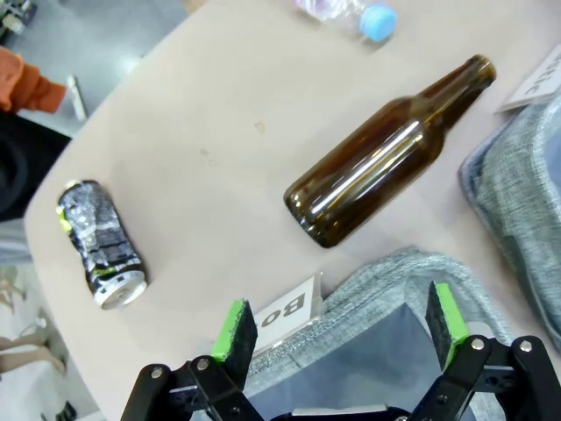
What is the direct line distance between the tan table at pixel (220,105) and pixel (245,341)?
9.3 inches
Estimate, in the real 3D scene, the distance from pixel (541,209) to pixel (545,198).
0.5 inches
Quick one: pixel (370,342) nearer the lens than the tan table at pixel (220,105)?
Yes
